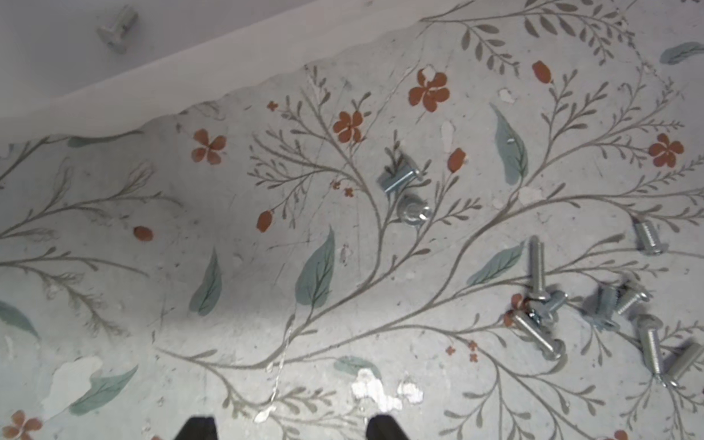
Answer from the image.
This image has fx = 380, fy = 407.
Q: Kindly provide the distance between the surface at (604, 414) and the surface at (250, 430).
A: Close to 6.0 inches.
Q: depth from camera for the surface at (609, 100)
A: Approximately 6.9 inches.
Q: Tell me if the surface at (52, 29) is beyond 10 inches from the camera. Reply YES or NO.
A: NO.
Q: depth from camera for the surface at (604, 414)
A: The depth is 7.2 inches.
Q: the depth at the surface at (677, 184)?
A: That's 7.2 inches.
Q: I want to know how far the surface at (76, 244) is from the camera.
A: Maybe 5.5 inches.
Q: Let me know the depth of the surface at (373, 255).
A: That's 6.4 inches.
